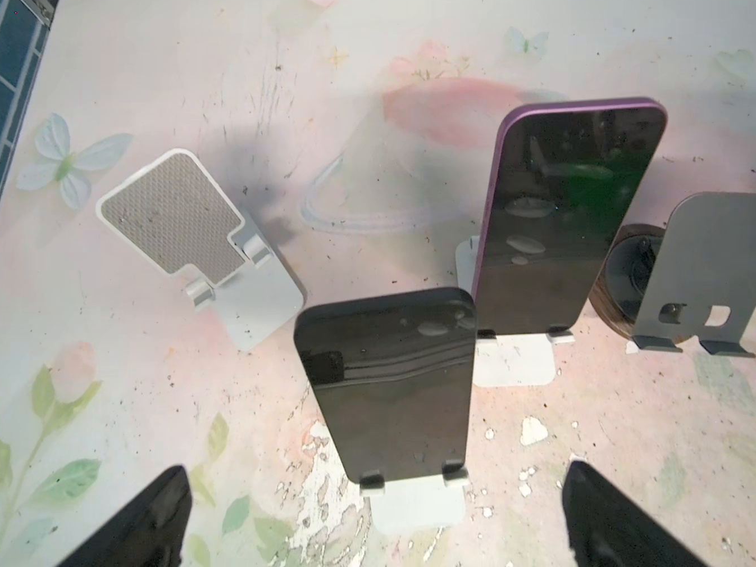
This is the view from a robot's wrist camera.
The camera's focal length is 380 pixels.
Teleop check — nudging the hand 0.06 m forward, would it still be short of the purple-edged phone at column 573, row 153?
Yes.

Camera view: the purple-edged phone at column 573, row 153 left or right of the gripper?
Right.

Work out how far left or right the dark phone at column 386, row 352 is from the claw. Use m.
0.004 m right.

